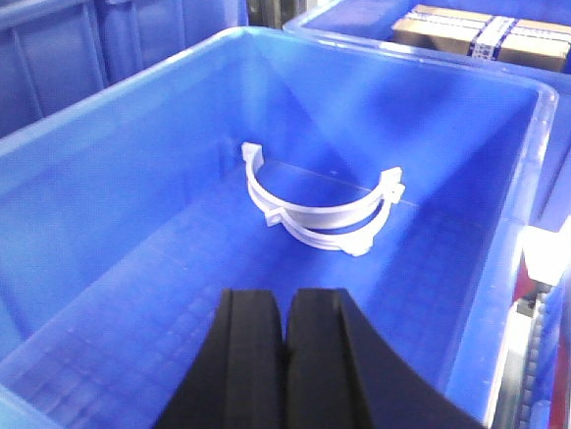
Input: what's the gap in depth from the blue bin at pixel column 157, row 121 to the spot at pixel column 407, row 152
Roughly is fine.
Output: Approximately 7 cm.
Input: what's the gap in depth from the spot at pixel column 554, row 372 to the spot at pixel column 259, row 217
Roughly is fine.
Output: Approximately 11 cm.
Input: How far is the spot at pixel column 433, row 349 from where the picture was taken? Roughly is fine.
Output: Depth: 40 cm.
